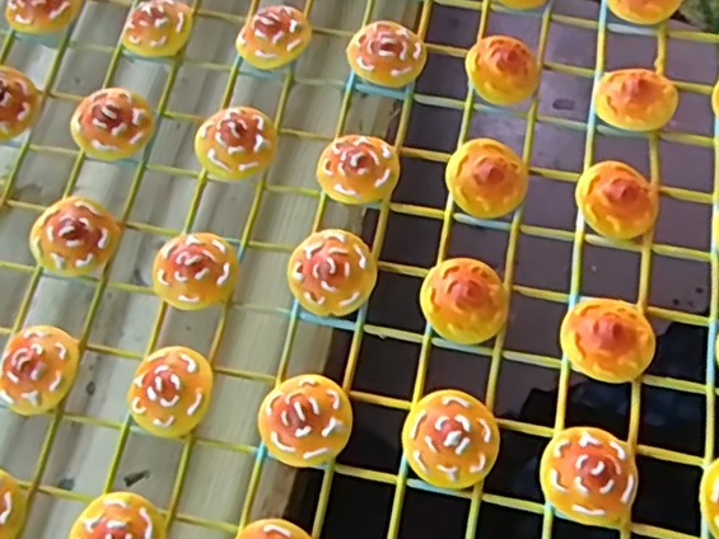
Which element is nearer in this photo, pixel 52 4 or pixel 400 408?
pixel 400 408

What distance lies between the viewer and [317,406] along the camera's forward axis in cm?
16.4

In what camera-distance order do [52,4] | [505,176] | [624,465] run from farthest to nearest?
1. [52,4]
2. [505,176]
3. [624,465]

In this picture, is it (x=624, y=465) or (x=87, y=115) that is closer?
(x=624, y=465)

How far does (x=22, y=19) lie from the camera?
20.4 cm

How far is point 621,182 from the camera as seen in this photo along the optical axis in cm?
18.0

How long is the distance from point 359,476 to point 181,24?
12.5 centimetres

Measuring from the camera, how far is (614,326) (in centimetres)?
16.6

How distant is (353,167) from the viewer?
184 millimetres

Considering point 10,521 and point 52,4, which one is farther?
point 52,4

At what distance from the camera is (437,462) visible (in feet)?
0.527

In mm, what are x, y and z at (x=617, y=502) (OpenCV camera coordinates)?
(53, 48, 155)

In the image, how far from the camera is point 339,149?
0.188 metres

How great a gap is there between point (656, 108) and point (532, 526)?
0.106 metres

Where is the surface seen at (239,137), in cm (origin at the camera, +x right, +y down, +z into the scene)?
(-3.0, -3.3, 18.8)

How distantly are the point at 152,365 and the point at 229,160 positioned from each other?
0.054 meters

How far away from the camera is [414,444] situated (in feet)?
0.534

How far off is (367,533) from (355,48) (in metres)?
0.120

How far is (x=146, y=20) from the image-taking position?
200mm

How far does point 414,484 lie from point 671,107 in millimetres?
113

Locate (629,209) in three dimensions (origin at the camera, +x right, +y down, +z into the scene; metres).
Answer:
(0.064, -0.014, 0.179)

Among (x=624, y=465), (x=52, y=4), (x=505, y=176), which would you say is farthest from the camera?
(x=52, y=4)

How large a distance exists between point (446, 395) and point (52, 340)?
0.296 ft
